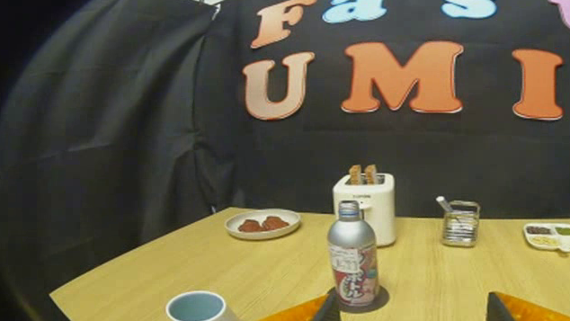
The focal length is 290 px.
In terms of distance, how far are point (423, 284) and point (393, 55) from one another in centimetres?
72.6

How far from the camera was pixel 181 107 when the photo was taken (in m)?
1.136

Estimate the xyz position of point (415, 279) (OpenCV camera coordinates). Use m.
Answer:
(0.206, 0.230, 0.409)

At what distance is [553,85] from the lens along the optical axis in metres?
0.512

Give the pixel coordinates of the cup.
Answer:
(197,313)

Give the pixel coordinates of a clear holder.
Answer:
(460, 223)

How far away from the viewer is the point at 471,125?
67.0 cm

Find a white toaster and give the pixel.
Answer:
[367, 203]

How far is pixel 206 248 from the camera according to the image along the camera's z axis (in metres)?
0.684

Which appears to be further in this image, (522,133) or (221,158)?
(221,158)

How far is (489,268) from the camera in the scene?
383 millimetres

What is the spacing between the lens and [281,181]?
1.051 metres

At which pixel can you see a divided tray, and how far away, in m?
(556, 236), 0.394 m

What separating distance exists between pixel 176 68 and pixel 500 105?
1.201m

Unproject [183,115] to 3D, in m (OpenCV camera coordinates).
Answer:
(-0.441, -0.214, 1.141)

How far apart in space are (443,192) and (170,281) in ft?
2.491

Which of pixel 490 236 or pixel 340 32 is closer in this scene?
pixel 490 236

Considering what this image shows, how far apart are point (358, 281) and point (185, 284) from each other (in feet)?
1.133

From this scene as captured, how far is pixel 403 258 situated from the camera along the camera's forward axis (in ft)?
1.623

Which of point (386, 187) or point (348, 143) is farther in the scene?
point (348, 143)

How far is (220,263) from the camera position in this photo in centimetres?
58.7

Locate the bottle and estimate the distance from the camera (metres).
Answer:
[353, 258], 0.341 metres
